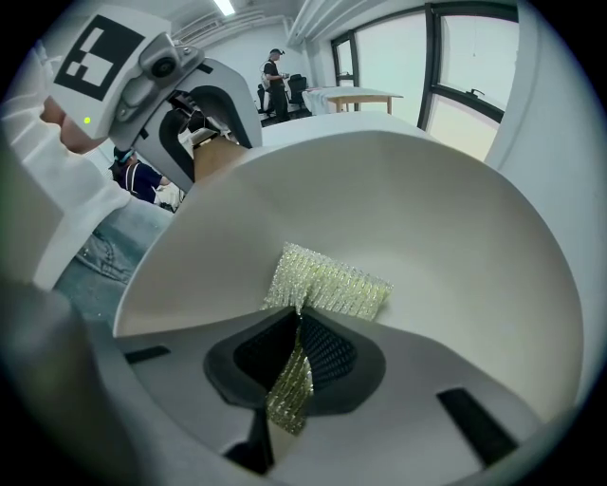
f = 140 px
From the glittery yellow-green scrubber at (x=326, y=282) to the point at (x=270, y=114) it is 4447 mm.
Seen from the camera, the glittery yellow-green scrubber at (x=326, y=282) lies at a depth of 124 mm.
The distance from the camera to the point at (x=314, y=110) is 1388 mm.
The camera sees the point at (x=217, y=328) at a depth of 61 mm.
